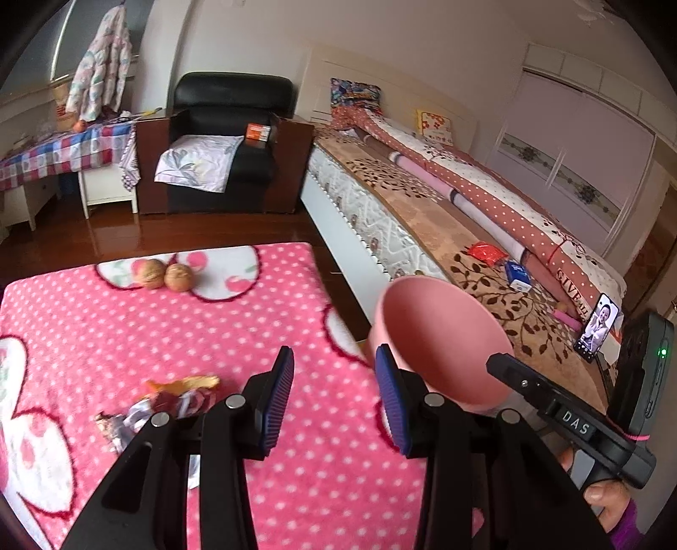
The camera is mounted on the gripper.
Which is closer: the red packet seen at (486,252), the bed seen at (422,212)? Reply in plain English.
Pretty sure it's the red packet.
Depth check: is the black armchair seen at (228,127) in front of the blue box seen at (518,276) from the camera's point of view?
No
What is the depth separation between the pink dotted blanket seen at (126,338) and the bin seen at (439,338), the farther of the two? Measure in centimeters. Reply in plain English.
By about 22.6 cm.
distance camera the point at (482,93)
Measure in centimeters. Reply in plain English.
About 174.6 cm.
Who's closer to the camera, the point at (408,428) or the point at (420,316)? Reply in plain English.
Going with the point at (408,428).
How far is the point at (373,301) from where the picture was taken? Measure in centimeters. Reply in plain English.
84.6 cm, roughly.
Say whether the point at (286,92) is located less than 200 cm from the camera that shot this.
Yes
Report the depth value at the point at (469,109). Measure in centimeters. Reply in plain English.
Around 185.2 cm.
